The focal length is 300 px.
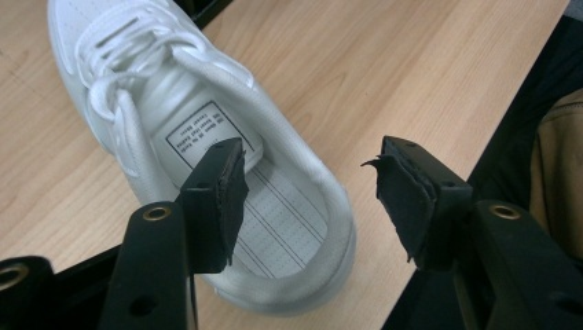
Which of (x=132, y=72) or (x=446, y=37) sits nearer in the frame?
(x=132, y=72)

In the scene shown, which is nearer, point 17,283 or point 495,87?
point 17,283

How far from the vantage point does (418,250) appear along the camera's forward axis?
84mm

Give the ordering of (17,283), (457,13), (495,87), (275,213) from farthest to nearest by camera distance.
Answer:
(457,13), (495,87), (275,213), (17,283)

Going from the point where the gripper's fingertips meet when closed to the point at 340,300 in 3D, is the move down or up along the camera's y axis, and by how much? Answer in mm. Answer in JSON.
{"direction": "down", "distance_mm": 83}

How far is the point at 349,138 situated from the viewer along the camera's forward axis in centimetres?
23.3

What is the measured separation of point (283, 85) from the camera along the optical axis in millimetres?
246

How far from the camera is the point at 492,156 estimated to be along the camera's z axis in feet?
1.059

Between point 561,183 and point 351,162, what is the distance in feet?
0.667

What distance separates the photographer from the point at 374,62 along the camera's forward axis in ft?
0.833

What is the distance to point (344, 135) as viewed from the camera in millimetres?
234

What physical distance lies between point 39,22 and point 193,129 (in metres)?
0.218

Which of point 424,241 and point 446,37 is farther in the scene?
point 446,37

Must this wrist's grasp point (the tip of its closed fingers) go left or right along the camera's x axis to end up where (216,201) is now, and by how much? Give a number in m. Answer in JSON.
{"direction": "left", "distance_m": 0.030}

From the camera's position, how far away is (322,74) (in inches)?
9.82

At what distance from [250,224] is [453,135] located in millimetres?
171

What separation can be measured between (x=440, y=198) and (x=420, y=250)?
0.017m

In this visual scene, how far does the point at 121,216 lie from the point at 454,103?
272mm

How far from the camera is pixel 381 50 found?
25.8cm

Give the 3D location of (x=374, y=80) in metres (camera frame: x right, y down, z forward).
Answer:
(0.069, -0.071, 0.249)

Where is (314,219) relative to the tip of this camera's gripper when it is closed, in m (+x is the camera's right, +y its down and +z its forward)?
(0.005, 0.029, 0.087)

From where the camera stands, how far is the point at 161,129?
165mm

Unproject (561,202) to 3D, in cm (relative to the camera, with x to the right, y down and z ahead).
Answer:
(24.2, 3.4, 26.5)

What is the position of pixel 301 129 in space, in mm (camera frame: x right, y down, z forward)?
(8, -28, 234)

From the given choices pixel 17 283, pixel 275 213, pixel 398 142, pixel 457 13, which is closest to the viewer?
pixel 17 283

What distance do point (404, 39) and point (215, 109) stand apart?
0.620 ft

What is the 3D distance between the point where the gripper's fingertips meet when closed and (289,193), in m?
0.089
